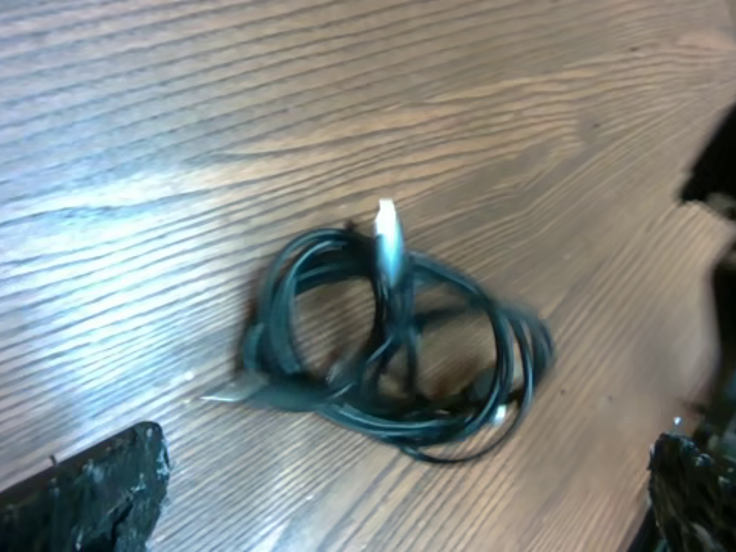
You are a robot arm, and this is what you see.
**I need to know which is nearer the camera, the spot at (x=396, y=158) or the spot at (x=545, y=266).**
The spot at (x=396, y=158)

**Along the viewing direction, how far away is the spot at (x=193, y=462)? Round it. Say it as you would aloud.**
Twenty-one centimetres

**In terms of distance from the camera, by what margin does the spot at (x=584, y=351) exceed the spot at (x=371, y=348)? Round it. Say it as you would aloud.**
Eleven centimetres

**Is the gap between the camera and the spot at (x=670, y=410) smaller than 23 centimetres? Write 1 for yes and 0 for no.**
0

**Depth of the spot at (x=371, y=388) from the viewer? Round it. Say it as you would aloud.**
Twenty-six centimetres

